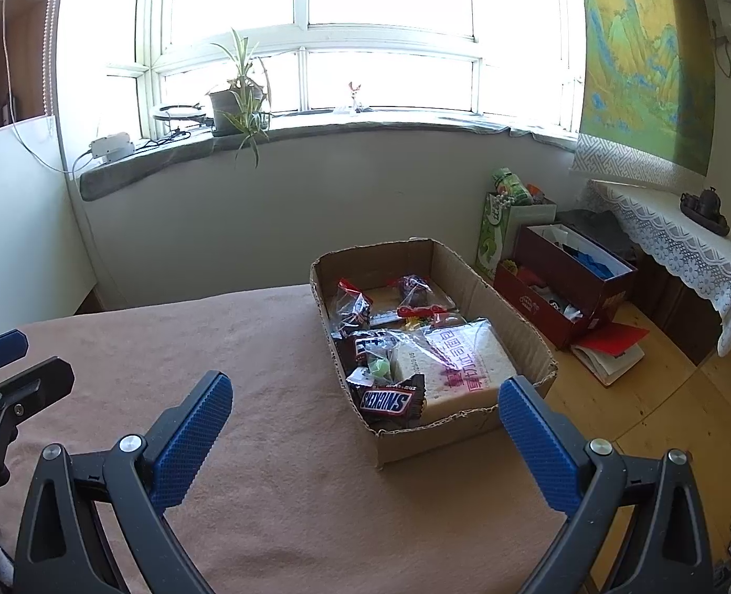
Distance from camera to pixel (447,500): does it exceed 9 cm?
yes
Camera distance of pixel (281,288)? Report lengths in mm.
451 mm
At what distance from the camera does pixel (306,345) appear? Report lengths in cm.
35.7 cm
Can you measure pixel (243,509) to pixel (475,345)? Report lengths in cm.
24.3 cm
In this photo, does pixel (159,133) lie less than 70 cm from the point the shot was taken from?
no
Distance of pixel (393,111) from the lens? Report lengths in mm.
1321 mm
